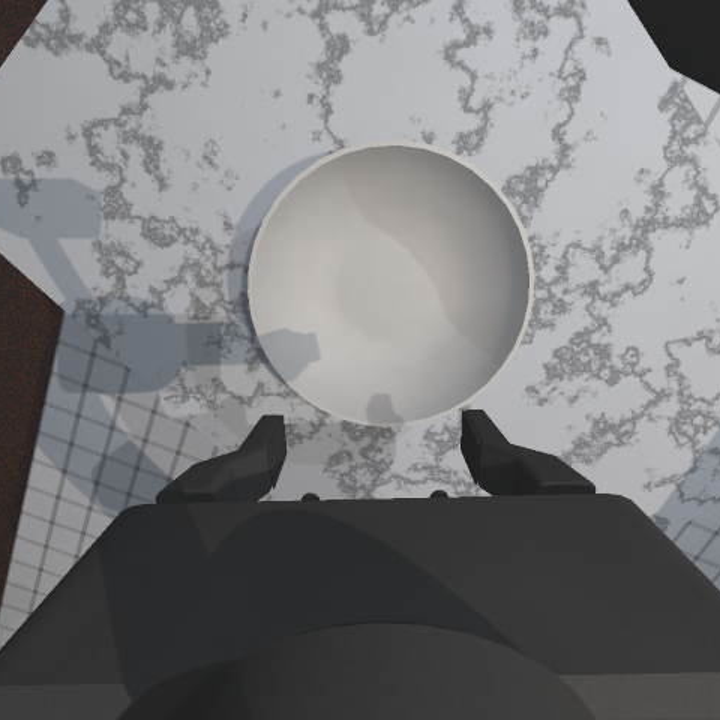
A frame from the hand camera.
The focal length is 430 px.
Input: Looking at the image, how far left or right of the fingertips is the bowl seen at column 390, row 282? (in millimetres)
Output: Approximately 14 millimetres to the right.
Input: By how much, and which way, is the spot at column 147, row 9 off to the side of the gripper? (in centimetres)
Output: That's 13.9 centimetres to the left.
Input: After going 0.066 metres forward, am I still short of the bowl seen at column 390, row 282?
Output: Yep.
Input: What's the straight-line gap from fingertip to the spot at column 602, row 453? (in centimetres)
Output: About 26.0 centimetres.
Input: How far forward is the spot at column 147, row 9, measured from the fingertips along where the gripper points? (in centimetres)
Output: 15.9 centimetres along the approach axis.
